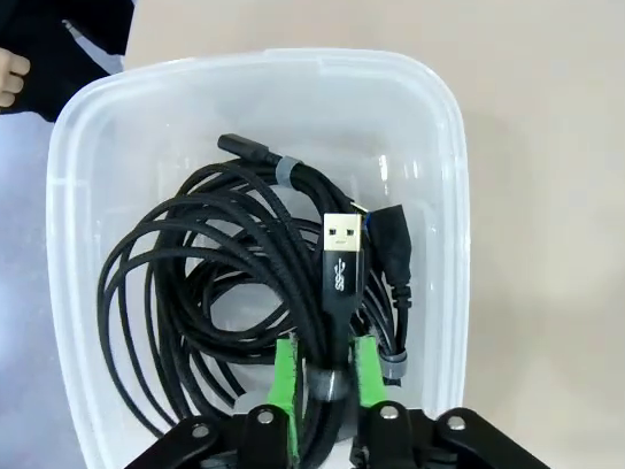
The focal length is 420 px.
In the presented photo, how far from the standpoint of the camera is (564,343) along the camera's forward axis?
0.29 metres

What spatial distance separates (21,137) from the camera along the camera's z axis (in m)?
1.28

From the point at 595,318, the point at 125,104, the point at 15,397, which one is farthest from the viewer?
the point at 15,397

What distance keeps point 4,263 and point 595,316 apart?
1802mm

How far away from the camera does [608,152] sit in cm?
27.1

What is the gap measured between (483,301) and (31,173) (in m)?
1.55

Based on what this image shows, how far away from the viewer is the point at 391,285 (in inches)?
9.43

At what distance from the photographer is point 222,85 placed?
0.622 feet

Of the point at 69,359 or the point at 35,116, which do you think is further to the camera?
the point at 35,116

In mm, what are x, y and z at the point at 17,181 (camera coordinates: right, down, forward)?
(-1117, -212, 1292)

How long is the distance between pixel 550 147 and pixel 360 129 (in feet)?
0.50

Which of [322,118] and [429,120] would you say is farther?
[322,118]

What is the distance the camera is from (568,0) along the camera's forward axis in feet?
0.86

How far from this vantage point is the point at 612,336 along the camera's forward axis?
11.09 inches

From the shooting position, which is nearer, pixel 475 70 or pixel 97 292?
pixel 97 292

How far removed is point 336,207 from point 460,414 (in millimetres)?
153

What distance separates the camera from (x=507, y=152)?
0.28m

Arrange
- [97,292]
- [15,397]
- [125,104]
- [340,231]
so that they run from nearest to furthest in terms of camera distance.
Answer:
[340,231] < [125,104] < [97,292] < [15,397]

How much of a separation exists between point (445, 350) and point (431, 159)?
9.0 cm

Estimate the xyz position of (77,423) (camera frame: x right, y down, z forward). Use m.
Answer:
(-0.141, 0.110, 0.201)

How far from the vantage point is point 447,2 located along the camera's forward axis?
0.899ft

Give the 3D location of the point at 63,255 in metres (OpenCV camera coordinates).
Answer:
(-0.136, 0.010, 0.200)

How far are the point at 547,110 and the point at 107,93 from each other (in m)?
0.30
